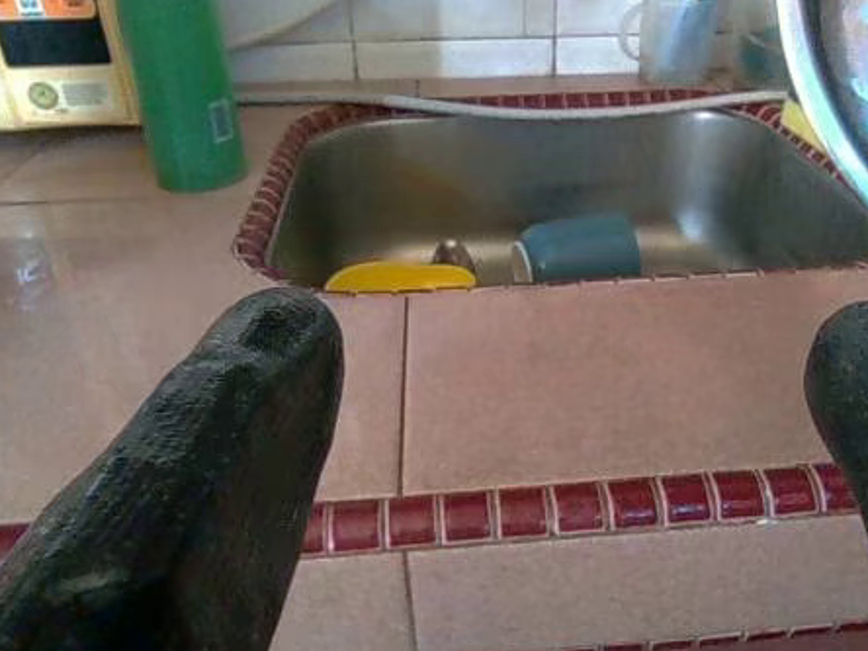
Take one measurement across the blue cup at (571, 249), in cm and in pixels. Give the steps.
Real size ≈ 9.5 cm
Endpoints: (521, 254), (636, 243)
Size in pixels = sqrt((636 - 521)^2 + (254 - 243)^2) = 116 px
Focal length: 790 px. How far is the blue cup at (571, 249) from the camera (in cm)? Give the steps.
Depth = focal length * real size / size in pixels = 790 * 9.5 / 116 = 64.7 cm
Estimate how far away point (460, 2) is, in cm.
72.3
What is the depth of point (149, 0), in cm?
44.9
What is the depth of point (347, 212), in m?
0.66
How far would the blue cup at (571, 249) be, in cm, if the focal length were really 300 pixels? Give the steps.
Depth = focal length * real size / size in pixels = 300 * 9.5 / 116 = 24.6 cm
